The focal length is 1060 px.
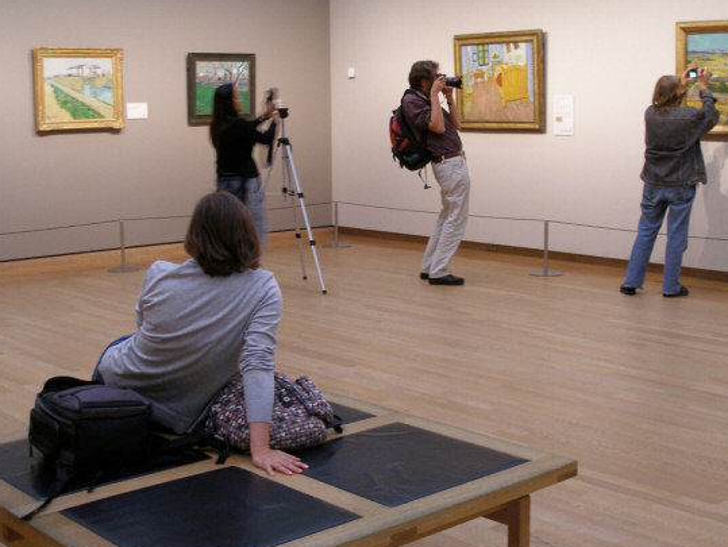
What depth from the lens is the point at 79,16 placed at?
1154cm

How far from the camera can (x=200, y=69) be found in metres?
12.6

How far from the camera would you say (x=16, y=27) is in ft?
36.4

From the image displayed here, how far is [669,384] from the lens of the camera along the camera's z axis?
21.5 feet

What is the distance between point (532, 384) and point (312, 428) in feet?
10.4

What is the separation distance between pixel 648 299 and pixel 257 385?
6.60 m

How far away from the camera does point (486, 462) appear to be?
11.8ft

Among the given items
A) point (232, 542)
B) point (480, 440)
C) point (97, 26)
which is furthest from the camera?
point (97, 26)

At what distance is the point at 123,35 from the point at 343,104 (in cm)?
315

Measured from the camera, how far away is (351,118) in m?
13.8

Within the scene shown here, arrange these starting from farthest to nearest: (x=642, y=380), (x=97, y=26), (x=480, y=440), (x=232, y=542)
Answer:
1. (x=97, y=26)
2. (x=642, y=380)
3. (x=480, y=440)
4. (x=232, y=542)

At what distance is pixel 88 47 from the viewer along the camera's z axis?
11601mm

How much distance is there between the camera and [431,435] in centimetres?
390

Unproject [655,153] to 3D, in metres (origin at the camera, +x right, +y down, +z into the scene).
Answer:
(2.59, -1.07, 9.38)

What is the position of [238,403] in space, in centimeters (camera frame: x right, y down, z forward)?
(-44, 45, 369)

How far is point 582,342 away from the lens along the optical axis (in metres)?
7.71

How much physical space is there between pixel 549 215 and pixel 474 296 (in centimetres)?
248

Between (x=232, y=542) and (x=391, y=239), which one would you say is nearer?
(x=232, y=542)

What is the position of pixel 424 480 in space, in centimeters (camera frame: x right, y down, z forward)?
(20, 67, 343)

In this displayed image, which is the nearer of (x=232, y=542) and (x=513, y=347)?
(x=232, y=542)

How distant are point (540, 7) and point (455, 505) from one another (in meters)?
9.06

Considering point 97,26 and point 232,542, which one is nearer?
point 232,542

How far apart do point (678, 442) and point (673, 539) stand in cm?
130
